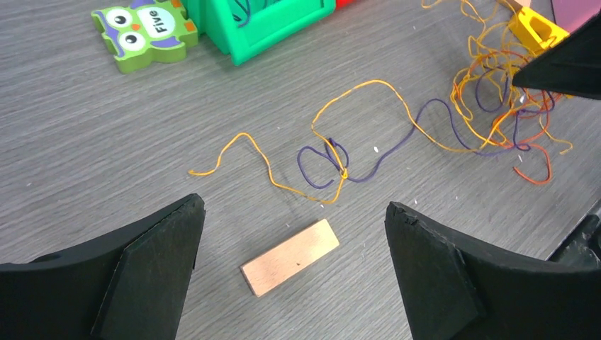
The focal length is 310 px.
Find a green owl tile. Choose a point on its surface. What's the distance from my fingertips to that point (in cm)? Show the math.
Where the fingertips would meet: at (293, 208), depth ~ 14.9 cm
Green owl tile: at (149, 32), depth ~ 24.4 cm
Ahead = object depth - fingertip depth = 24.4 - 14.9 = 9.5 cm
Right of the fingertips ~ -11.8 cm
Down from the fingertips ~ -12.9 cm
Distance = sqrt(ahead**2 + right**2 + down**2) = sqrt(9.5**2 + (-11.8)**2 + (-12.9)**2) = 19.9 cm
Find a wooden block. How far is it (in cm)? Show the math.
Location: (270, 269)
Opposite edges: (248, 282), (333, 233)
Span in the image = sqrt((333 - 248)**2 + (282 - 233)**2) = 98 px
Real span ~ 7.4 cm
Depth = focal length * real span / span in the image = 310 * 7.4 / 98 = 23.4 cm
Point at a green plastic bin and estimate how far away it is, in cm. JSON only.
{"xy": [281, 17], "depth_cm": 25.7}
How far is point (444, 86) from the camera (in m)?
0.345
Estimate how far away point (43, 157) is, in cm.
21.4
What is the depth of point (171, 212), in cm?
11.9
